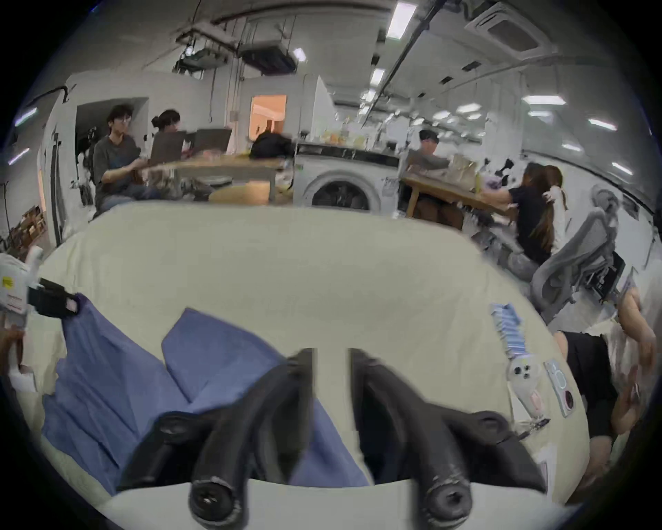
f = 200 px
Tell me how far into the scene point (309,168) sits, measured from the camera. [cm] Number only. 100.0
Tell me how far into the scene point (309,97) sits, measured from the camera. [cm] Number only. 419.0
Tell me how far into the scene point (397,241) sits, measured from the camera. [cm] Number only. 49.9
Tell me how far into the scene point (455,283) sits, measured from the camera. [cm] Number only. 37.8
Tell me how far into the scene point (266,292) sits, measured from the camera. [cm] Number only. 31.5
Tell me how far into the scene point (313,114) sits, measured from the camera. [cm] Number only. 450.7
